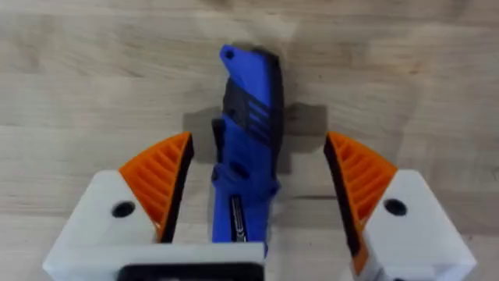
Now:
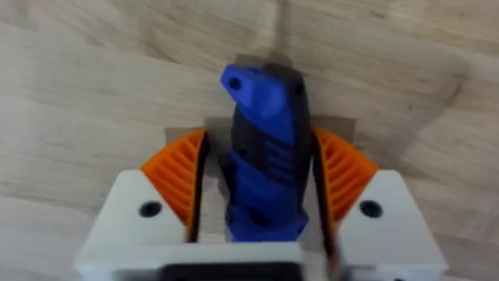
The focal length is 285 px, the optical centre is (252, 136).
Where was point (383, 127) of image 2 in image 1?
[308, 97]
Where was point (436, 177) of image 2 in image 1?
[367, 133]
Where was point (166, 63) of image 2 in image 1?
[134, 79]
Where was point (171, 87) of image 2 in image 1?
[140, 96]
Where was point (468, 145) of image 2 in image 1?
[381, 99]
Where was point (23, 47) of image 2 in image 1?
[36, 86]
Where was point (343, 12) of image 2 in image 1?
[249, 18]
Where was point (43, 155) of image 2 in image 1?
[52, 172]
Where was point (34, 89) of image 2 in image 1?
[44, 117]
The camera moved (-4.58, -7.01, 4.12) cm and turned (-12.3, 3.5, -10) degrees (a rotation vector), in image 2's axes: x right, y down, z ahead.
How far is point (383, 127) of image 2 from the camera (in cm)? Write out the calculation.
In image 1: (308, 97)
Lens distortion: small
Corrected for the turn = (308, 97) rotated by (12.3, -3.5, 10) degrees = (304, 42)
Shift in y = 42 - 127 = -85 px
Pixels from centre = 42 - 136 = -94 px
Depth = (focal length × move down - pixels from centre × move ahead) / shift = (285 × (-7.01) - (-94) × 4.12) / (-85) = (-1997.85 - (-387.28)) / (-85) = -1610.57 / (-85) = 18.9 cm
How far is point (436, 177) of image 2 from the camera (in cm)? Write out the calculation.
In image 1: (367, 133)
Lens distortion: small
Corrected for the turn = (367, 133) rotated by (12.3, -3.5, 10) degrees = (353, 91)
Shift in y = 91 - 177 = -86 px
Pixels from centre = 91 - 136 = -45 px
Depth = (focal length × move down - pixels from centre × move ahead) / shift = (285 × (-7.01) - (-45) × 4.12) / (-86) = (-1997.85 - (-185.4)) / (-86) = -1812.45 / (-86) = 21.1 cm
